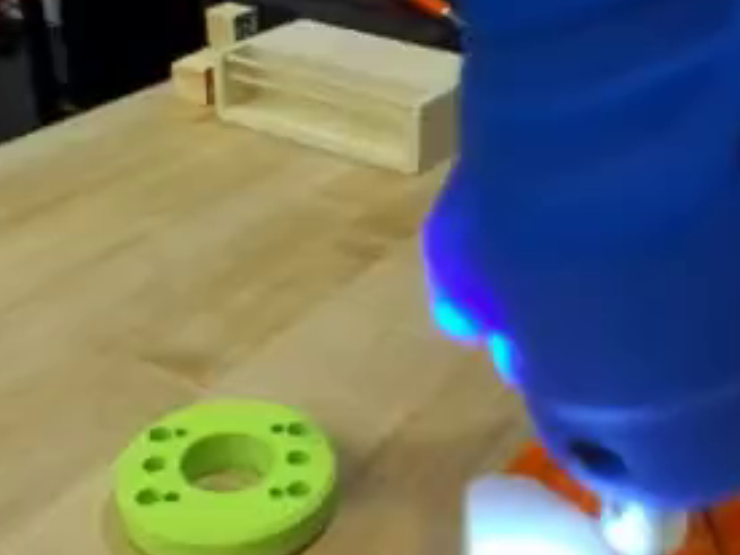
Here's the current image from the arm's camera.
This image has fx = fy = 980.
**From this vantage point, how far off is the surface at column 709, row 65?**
9.2 centimeters

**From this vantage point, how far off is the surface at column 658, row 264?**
10.1 centimeters

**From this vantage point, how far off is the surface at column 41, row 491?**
40.7 centimeters

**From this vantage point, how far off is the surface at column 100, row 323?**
51.9 centimeters

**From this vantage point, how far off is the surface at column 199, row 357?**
49.3 centimeters

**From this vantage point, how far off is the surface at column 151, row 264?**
57.4 centimeters

